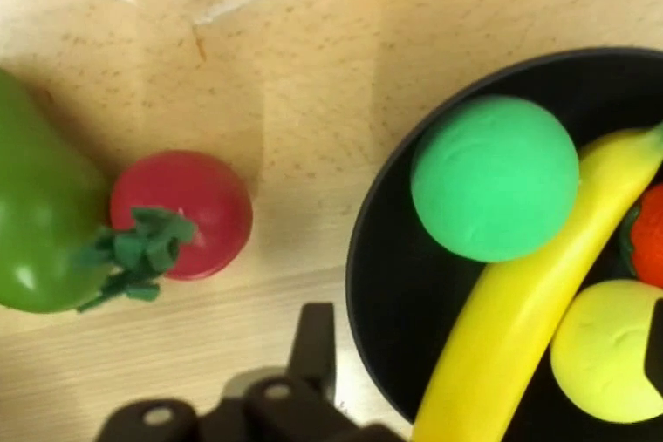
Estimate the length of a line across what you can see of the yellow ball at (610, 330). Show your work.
Physical size ≈ 5.9 cm
Endpoints: (609, 422), (611, 280)
Apparent size = √((611 - 609)² + (422 - 280)²) = 142 px
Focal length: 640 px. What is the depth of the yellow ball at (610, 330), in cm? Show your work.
Distance = focal length × physical size / apparent size = 640 × 5.9 / 142 = 26.6 cm
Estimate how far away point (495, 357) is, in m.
0.247
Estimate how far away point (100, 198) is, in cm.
24.8
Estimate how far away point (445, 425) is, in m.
0.247
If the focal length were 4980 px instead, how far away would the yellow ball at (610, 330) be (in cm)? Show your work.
Distance = focal length × physical size / apparent size = 4980 × 5.9 / 142 = 206.9 cm
